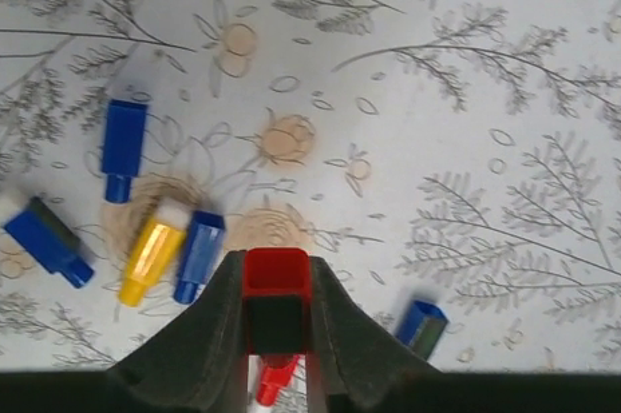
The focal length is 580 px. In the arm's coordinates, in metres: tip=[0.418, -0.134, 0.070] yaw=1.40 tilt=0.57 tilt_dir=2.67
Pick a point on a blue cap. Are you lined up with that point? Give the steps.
Blue cap: at (123, 135)
Spot straight below the gripper: (252, 190)
Gap right in the image ≈ -0.043 m
Gap up in the image ≈ 0.024 m
Image right, in the arm's axes = (cos(yaw), sin(yaw)) = (cos(1.40), sin(1.40)) = (0.170, 0.985)
Image up, in the arm's axes = (-sin(yaw), cos(yaw)) = (-0.985, 0.170)
Move = gap right × image right + gap up × image up = -0.043 × (0.170, 0.985) + 0.024 × (-0.985, 0.170) = (-0.031, -0.038) m
Target = tip + move = (0.418, -0.134) + (-0.031, -0.038) = (0.387, -0.172) m
Distance to move = √((-0.031)² + (-0.038)²) = 0.049 m
Lined up (within 0.02 m)? 0.049 ≥ 0.02, so no
